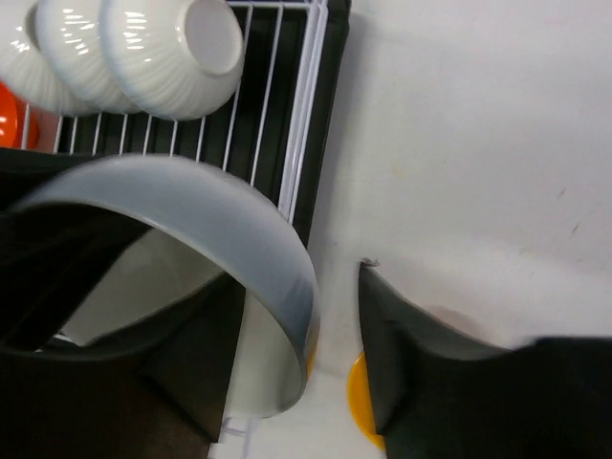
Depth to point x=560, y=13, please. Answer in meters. ~0.349 m.
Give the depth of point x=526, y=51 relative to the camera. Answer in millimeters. ~355 mm.
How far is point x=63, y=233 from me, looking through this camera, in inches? ~5.0 in.
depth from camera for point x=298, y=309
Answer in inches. ~4.5 in.
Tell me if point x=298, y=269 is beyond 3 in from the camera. Yes.
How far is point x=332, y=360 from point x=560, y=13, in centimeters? ~40.5 cm.
